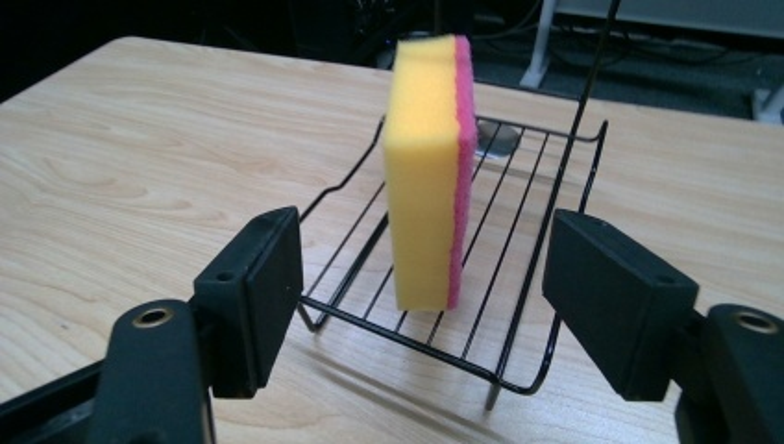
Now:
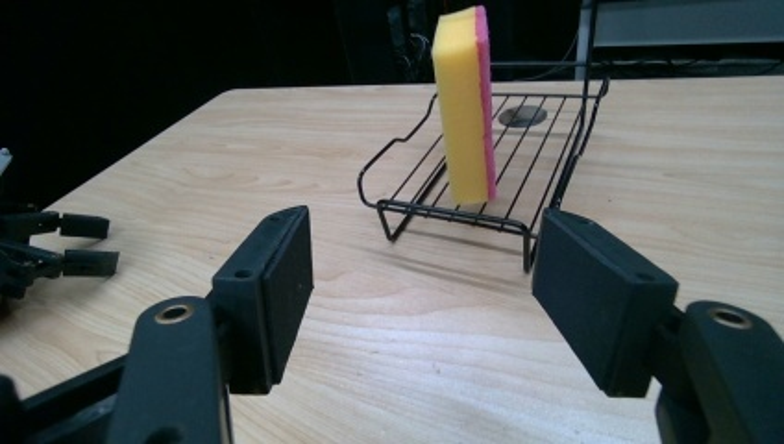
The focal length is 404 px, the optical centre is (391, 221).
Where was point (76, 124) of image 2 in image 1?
out of view
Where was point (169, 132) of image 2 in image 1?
[32, 93]
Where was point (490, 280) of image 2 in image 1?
[441, 414]
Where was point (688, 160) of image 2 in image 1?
[684, 239]
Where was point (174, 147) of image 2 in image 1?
[37, 119]
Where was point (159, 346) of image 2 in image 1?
on the gripper
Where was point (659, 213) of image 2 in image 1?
hidden
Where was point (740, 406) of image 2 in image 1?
on the gripper
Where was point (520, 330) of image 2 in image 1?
out of view
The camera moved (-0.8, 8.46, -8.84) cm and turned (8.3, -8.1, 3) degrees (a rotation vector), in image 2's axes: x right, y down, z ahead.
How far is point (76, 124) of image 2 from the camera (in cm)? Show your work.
Match in image 1: out of view, so can't triangulate
Estimated depth ≈ 89.7 cm
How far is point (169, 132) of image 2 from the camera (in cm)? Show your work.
Match in image 1: (32, 93)
Lens distortion: small
Corrected for the turn = (32, 93) rotated by (-8.3, 8.1, -3) degrees = (128, 180)
Parallax in y = 180 - 132 = 48 px
Pixels from centre = 180 - 221 = -41 px
Depth = (focal length × move down - pixels from centre × move ahead) / parallax = (404 × 8.46 - (-41) × (-8.84)) / 48 = (3417.84 - 362.44) / 48 = 3055.4 / 48 = 63.7 cm
